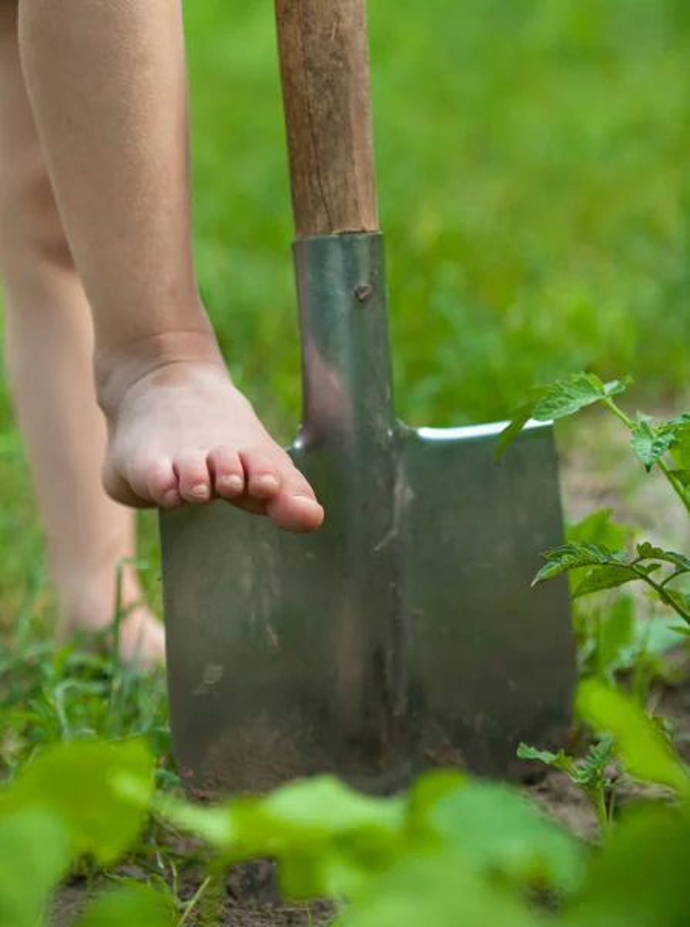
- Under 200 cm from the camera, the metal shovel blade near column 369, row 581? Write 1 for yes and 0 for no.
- 1
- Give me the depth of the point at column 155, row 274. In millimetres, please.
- I'd say 1047 mm.
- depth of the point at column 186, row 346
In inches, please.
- Somewhere near 42.1 in.
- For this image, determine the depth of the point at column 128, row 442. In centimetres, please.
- Estimated at 102.9 cm.
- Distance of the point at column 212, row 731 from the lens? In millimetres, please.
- Close to 1036 mm.
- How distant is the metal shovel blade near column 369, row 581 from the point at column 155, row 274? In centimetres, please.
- roughly 19.3 cm
